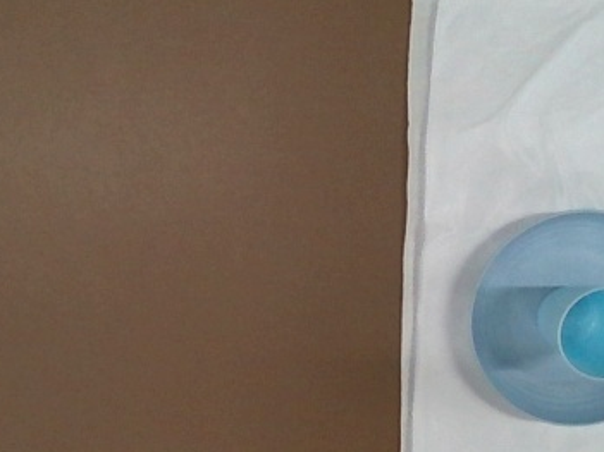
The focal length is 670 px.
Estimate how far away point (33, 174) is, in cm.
62.7
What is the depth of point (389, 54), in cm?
59.8
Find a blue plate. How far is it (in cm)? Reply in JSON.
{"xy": [575, 246], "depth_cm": 60.5}
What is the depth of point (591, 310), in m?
0.582
